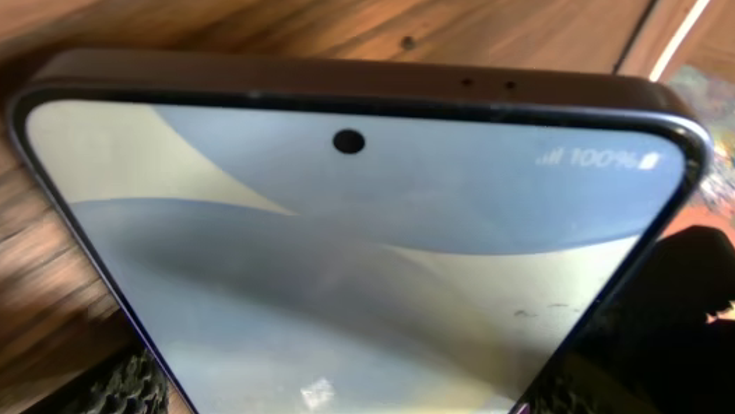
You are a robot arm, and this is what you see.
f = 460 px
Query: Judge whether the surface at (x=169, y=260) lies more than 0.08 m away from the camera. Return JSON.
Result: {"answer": false}
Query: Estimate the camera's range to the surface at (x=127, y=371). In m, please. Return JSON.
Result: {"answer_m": 0.077}
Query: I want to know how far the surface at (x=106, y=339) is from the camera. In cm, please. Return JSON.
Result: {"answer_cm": 8.4}
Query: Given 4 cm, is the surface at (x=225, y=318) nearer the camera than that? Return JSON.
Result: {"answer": false}
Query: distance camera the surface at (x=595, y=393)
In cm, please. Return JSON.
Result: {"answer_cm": 7.2}
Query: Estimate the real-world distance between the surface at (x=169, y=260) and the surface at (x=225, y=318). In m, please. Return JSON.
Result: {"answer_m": 0.015}
